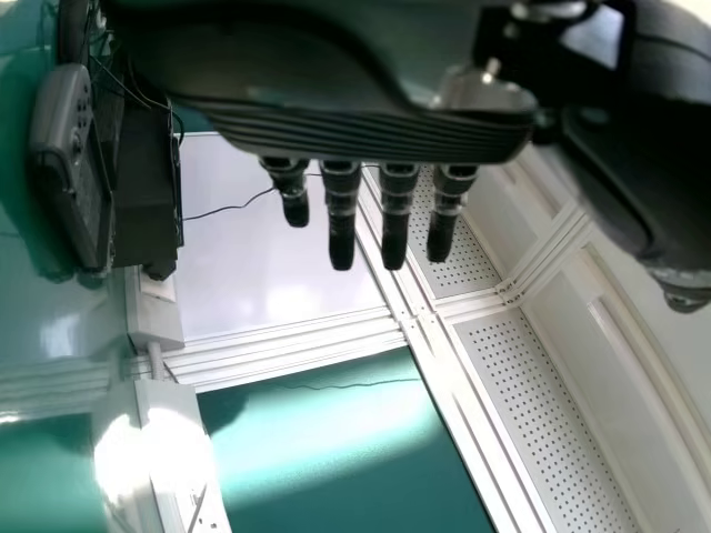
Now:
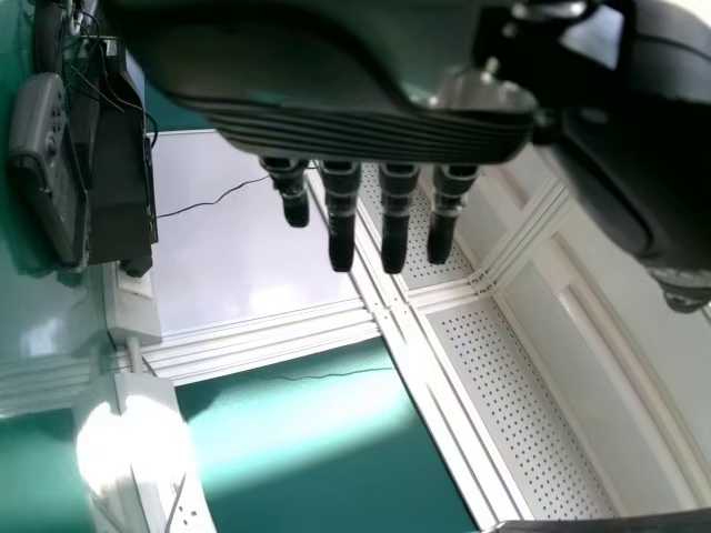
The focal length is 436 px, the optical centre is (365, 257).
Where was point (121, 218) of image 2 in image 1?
[147, 220]
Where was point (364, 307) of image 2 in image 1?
[391, 315]
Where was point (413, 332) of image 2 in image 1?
[441, 342]
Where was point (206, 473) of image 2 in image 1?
[227, 484]
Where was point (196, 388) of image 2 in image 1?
[218, 395]
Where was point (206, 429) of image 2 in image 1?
[227, 437]
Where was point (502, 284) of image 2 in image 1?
[531, 295]
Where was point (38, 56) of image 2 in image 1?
[62, 47]
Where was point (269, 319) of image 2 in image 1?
[294, 326]
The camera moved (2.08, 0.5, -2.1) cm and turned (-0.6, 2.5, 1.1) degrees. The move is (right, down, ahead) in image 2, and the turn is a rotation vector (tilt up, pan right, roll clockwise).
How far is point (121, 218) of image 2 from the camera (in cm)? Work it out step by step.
In image 1: (147, 220)
Lens distortion: too large to triangulate
Estimated depth ≈ 48.3 cm
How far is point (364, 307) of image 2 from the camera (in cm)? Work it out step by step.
In image 1: (391, 315)
Lens distortion: small
Without the rotation = (391, 315) rotated by (0.6, -2.5, -1.1) degrees = (373, 310)
Parallax in x = 373 − 364 = 9 px, too small to triangulate
Estimated depth ≈ 98.6 cm
